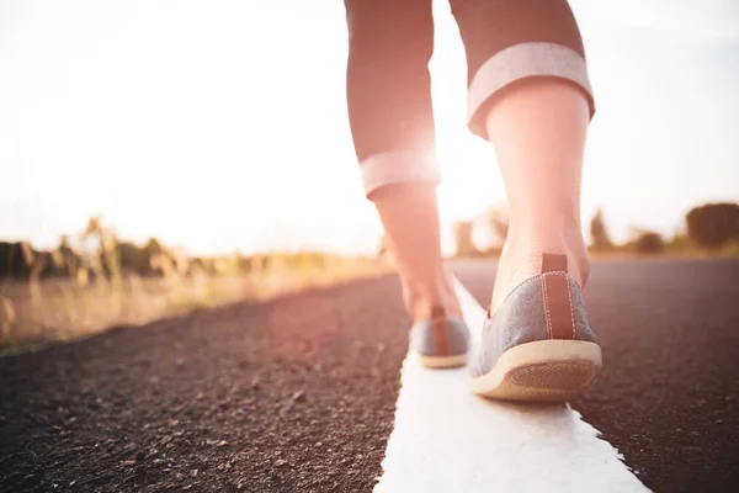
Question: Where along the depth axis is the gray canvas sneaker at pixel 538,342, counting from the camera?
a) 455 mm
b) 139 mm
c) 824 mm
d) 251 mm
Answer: a

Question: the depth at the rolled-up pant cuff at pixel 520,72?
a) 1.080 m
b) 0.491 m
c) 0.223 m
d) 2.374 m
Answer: b

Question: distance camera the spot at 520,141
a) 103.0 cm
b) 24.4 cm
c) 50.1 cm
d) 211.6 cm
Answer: c

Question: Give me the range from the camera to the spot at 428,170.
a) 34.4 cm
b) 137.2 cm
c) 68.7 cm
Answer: c

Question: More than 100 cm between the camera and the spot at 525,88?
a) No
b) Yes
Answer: a

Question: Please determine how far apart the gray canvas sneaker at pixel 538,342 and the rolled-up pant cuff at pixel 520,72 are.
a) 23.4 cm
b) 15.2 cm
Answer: a

